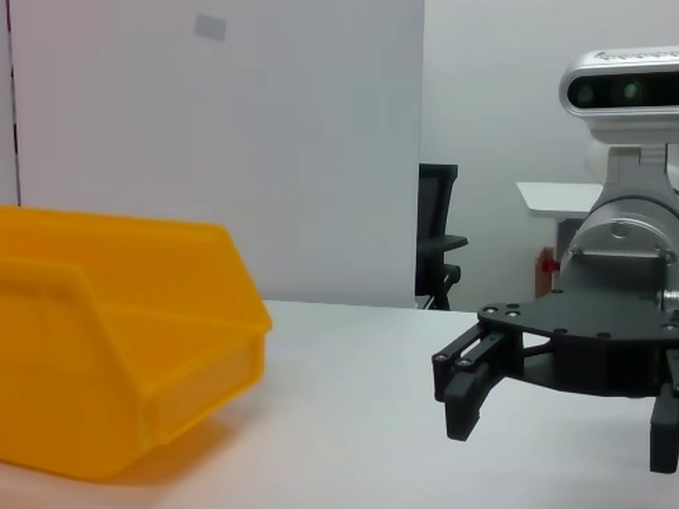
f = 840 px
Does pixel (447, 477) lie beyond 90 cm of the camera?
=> No.
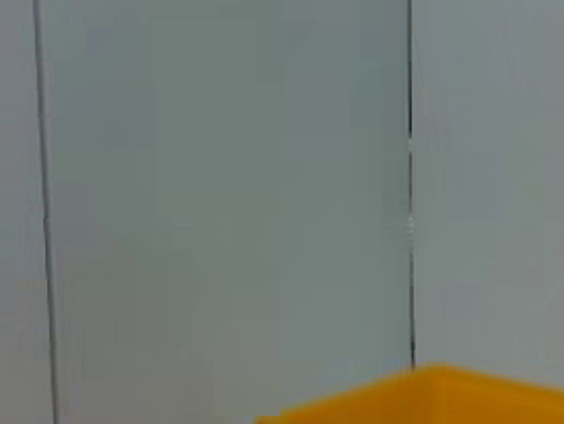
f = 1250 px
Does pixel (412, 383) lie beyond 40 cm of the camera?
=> Yes.
